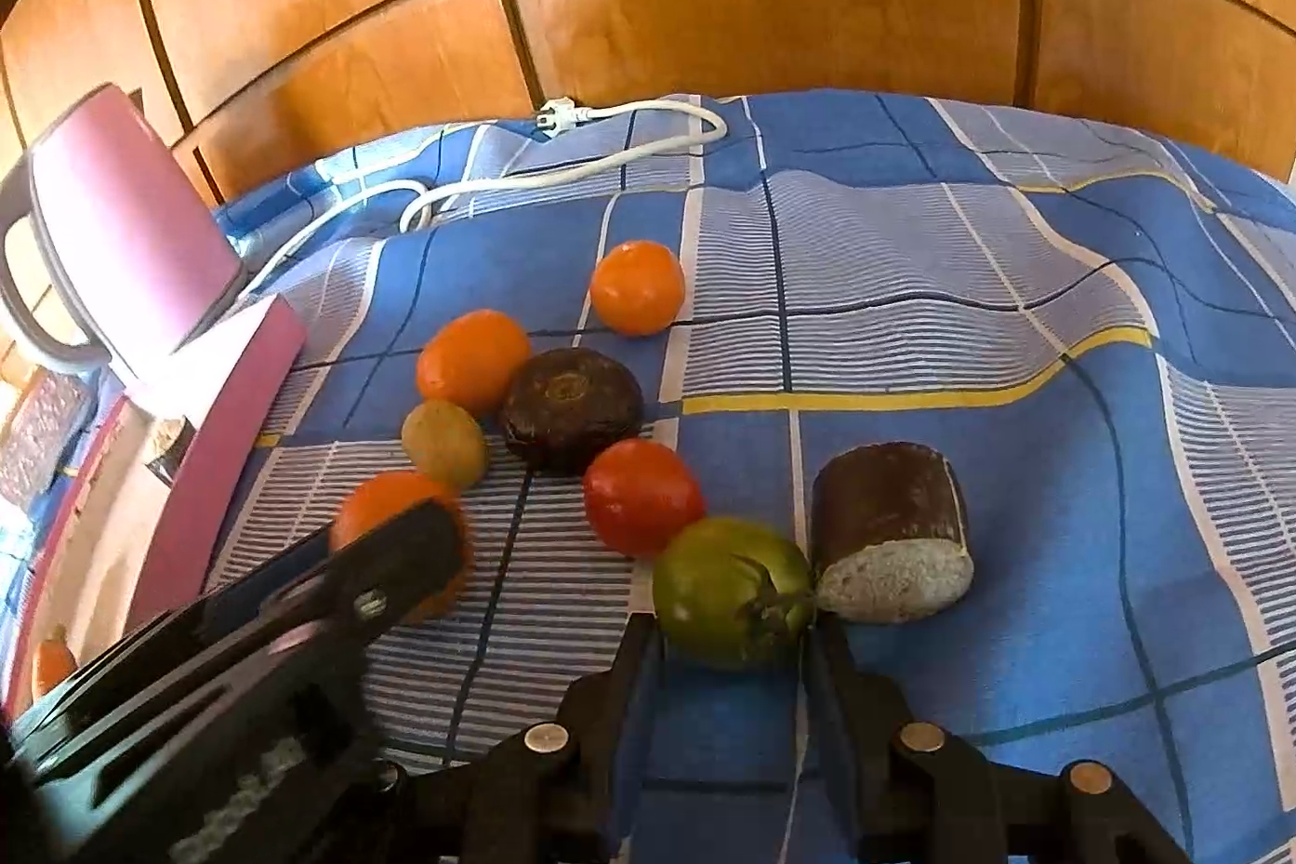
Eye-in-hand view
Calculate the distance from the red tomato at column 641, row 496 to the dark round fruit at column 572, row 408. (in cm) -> 4.1 cm
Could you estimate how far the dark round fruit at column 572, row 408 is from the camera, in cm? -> 15.6 cm
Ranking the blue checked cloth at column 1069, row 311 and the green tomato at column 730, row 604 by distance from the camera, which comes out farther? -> the blue checked cloth
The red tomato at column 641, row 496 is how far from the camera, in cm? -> 13.3 cm
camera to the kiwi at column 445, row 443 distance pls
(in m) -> 0.153 m
